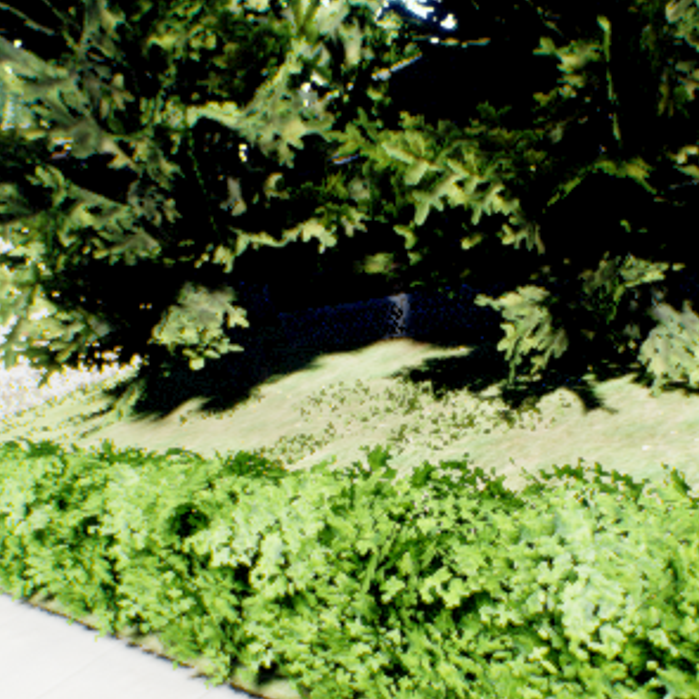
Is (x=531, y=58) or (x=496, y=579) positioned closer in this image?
(x=496, y=579)

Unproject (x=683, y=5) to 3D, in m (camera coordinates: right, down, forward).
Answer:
(3.79, -3.77, 8.77)

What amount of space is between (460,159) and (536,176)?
1.00 metres

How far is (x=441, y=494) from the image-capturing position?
4.94 meters

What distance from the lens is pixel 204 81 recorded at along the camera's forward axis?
15970 mm

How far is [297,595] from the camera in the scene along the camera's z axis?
511 cm

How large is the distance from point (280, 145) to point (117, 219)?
13.2 feet

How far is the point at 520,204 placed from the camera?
35.1ft

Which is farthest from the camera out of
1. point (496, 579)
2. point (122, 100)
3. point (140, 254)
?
point (140, 254)

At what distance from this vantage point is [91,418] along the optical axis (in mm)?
21334

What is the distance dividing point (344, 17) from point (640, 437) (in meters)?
11.4

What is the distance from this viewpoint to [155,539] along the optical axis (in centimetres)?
630

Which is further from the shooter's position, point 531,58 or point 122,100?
point 122,100

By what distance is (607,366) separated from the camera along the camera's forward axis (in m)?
12.1

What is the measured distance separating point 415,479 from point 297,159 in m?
13.7

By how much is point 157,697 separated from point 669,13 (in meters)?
9.05

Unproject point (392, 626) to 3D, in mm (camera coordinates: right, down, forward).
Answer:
(288, 1810, 4700)

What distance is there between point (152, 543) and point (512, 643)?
3733mm

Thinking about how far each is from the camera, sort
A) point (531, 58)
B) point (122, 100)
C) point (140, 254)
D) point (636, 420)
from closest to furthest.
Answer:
point (636, 420)
point (531, 58)
point (122, 100)
point (140, 254)

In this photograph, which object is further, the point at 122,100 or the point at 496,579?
the point at 122,100

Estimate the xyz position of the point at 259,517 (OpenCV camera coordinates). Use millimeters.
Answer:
(-597, 1189, 5208)

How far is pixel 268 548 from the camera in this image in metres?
4.93

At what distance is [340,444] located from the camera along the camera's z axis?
12325 millimetres
